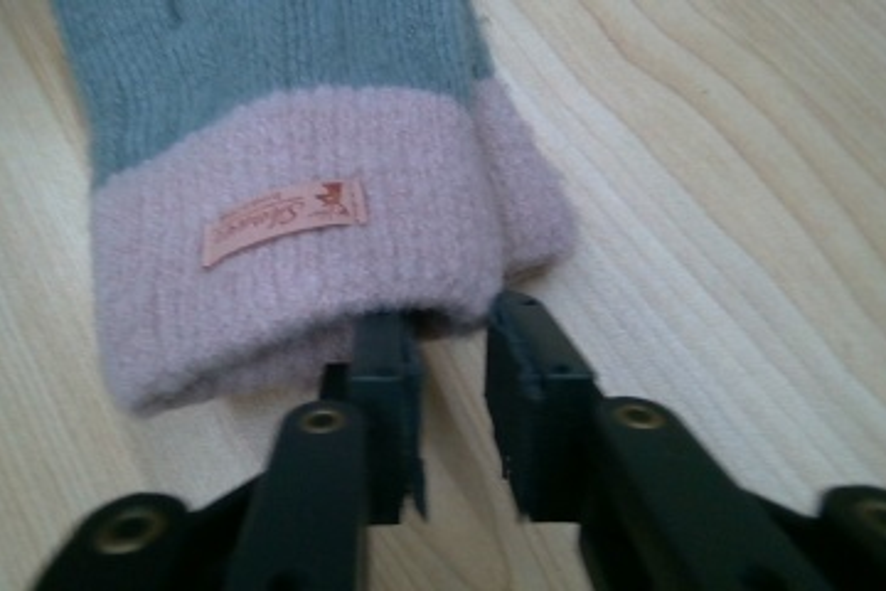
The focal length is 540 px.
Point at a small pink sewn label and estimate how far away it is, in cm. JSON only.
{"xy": [284, 220], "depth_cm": 10.4}
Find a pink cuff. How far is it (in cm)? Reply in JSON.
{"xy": [311, 247], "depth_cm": 8.7}
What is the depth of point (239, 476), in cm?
12.4
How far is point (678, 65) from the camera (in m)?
0.15
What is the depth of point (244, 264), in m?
0.09
